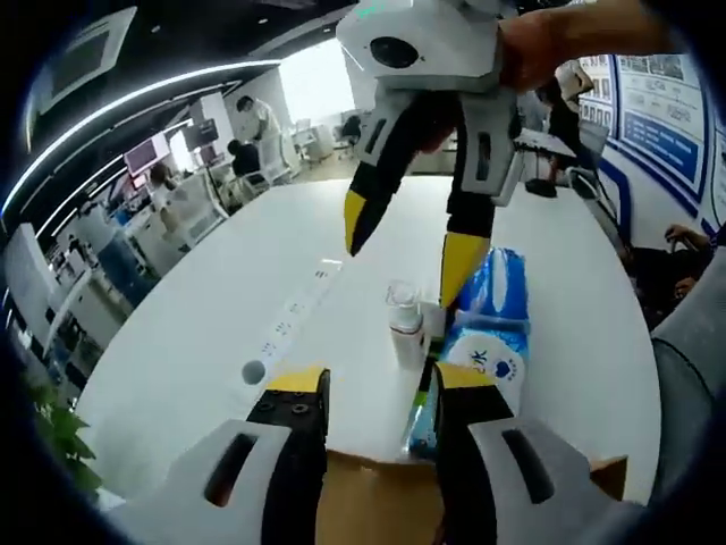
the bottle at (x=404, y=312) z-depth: 20.3 cm.
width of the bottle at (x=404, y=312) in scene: 2.9 cm.
